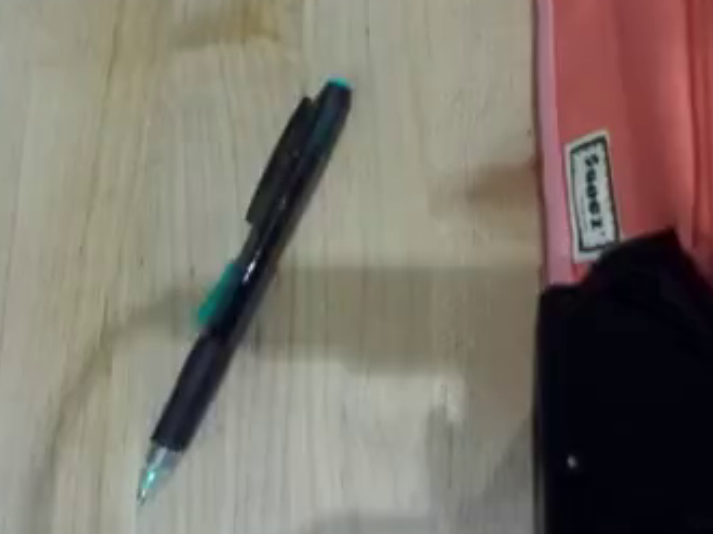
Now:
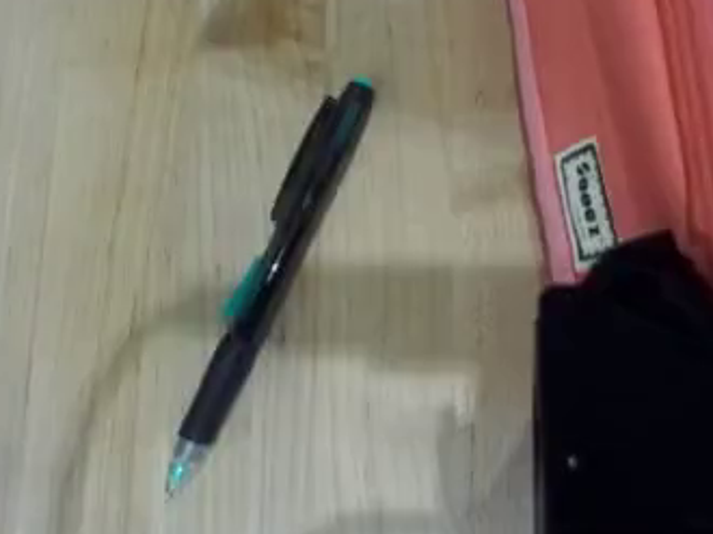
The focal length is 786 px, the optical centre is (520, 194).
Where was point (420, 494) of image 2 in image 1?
[398, 497]
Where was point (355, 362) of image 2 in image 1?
[332, 365]
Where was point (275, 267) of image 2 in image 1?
[251, 268]
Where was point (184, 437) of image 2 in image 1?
[157, 443]
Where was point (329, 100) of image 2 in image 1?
[306, 100]
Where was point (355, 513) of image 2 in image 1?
[331, 517]
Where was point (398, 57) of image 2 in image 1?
[376, 57]
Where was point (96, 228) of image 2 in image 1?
[66, 229]
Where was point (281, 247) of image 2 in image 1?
[258, 248]
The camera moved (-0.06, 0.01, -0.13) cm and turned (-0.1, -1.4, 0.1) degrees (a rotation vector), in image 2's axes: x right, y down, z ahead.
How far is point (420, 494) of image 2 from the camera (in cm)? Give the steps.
Same point in image 1: (398, 497)
Lens distortion: small
With the camera's turn undone = (398, 497) rotated by (0.1, 1.4, -0.1) degrees = (418, 495)
Disparity in x = 418 − 420 = -2 px, too small to triangulate
Depth ≈ 25.3 cm
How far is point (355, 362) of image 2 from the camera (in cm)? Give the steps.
Same point in image 1: (332, 365)
Lens distortion: small
With the camera's turn undone = (332, 365) rotated by (0.1, 1.4, -0.1) degrees = (353, 363)
Disparity in x = 353 − 355 = -2 px, too small to triangulate
Depth ≈ 26.1 cm
